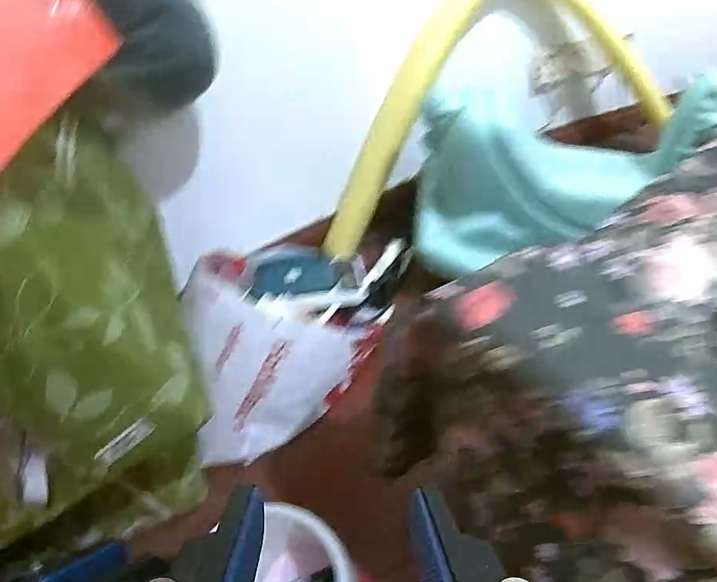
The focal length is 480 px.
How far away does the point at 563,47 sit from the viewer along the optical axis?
861 millimetres

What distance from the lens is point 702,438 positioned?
181 mm

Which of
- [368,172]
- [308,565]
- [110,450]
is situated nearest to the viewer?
[110,450]

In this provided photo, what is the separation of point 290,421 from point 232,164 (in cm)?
44.2

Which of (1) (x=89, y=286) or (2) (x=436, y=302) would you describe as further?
(1) (x=89, y=286)

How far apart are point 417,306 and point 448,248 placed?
511 millimetres

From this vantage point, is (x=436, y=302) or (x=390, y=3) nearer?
(x=436, y=302)

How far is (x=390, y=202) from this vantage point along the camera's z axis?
94.8 centimetres

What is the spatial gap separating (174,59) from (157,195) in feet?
1.026

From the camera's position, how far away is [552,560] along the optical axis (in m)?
0.230

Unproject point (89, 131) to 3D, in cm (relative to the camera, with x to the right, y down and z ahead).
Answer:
(-33.3, -21.9, 52.3)

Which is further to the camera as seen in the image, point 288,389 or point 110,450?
point 288,389

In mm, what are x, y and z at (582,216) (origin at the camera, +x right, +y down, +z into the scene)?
(356, -132, 709)

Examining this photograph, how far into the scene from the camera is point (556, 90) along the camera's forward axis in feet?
3.086

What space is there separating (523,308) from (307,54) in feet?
2.048

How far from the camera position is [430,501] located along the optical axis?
0.335 feet

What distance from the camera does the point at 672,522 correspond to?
163 millimetres

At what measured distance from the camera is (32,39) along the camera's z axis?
0.205 metres

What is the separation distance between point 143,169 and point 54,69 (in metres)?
0.521

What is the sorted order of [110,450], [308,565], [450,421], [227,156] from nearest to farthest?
[450,421] → [110,450] → [308,565] → [227,156]

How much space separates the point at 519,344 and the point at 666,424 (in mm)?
85

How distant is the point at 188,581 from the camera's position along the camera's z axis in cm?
7.1

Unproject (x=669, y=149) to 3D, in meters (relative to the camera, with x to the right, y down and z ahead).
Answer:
(0.491, -0.249, 0.628)
